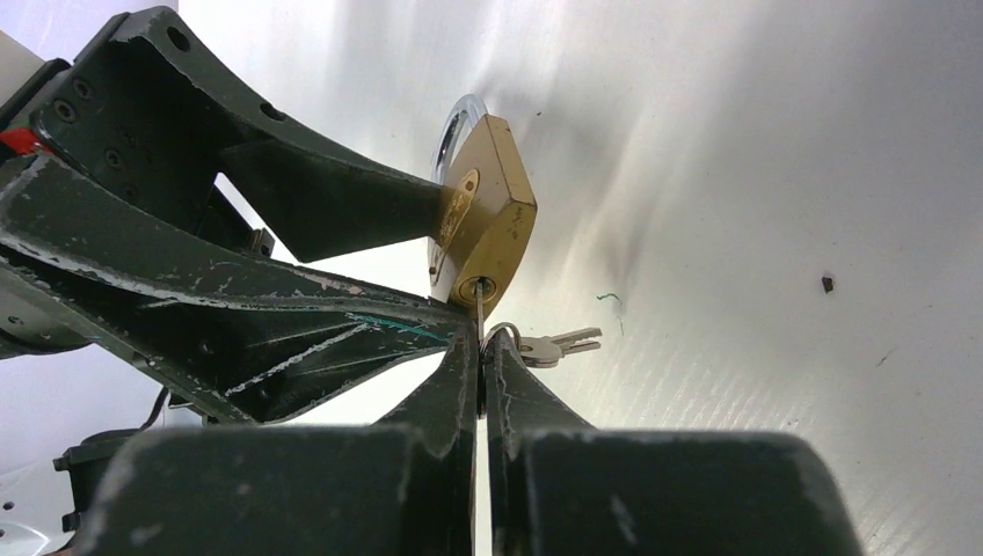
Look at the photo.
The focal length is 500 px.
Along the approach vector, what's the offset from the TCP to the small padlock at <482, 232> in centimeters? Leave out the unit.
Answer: 2.2
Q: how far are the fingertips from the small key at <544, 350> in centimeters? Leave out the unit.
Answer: 2.2
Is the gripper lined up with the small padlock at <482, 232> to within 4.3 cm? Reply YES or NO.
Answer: YES
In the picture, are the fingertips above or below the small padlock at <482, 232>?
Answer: below
